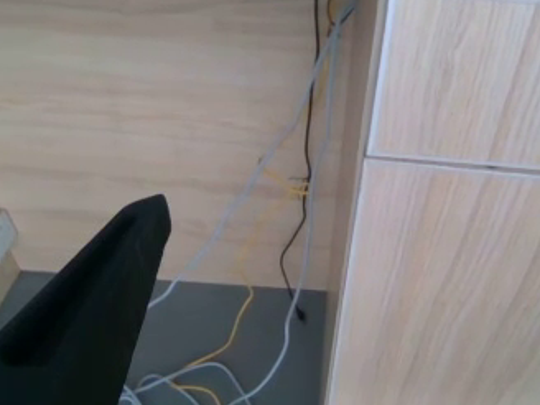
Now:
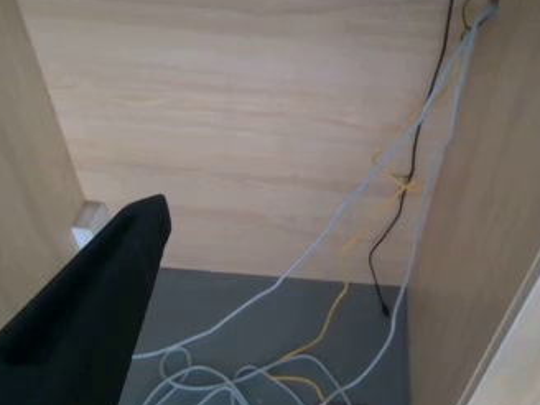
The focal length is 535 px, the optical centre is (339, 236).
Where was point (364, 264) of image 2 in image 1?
[274, 267]
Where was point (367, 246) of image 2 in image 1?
[276, 249]
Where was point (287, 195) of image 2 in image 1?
[185, 199]
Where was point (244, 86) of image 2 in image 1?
[120, 90]
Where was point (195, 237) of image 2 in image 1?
hidden
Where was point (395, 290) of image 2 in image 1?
[312, 294]
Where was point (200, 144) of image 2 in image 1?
[89, 149]
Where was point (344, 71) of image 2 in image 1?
[215, 73]
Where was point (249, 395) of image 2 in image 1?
out of view
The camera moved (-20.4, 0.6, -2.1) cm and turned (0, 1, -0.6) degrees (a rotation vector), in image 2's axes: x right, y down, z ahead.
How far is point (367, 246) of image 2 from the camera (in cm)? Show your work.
Same point in image 1: (276, 249)
Lens distortion: small
With the camera's turn undone = (276, 249) rotated by (0, -1, 0.6) degrees = (266, 248)
Disparity in x = 266 - 367 = -101 px
Pixels from centre = 266 - 339 = -73 px
Depth = (focal length * move right - pixels from centre * move ahead) / disparity = (535 * (-20.4) - (-73) * (-2.1)) / (-101) = (-10914 - 153.3) / (-101) = -11067.3 / (-101) = 109.6 cm
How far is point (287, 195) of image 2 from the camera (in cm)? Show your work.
Same point in image 1: (185, 199)
Lens distortion: small
With the camera's turn undone = (185, 199) rotated by (0, -1, 0.6) degrees = (175, 197)
Disparity in x = 175 - 287 = -112 px
Pixels from centre = 175 - 339 = -164 px
Depth = (focal length * move right - pixels from centre * move ahead) / disparity = (535 * (-20.4) - (-164) * (-2.1)) / (-112) = (-10914 - 344.4) / (-112) = -11258.4 / (-112) = 100.5 cm
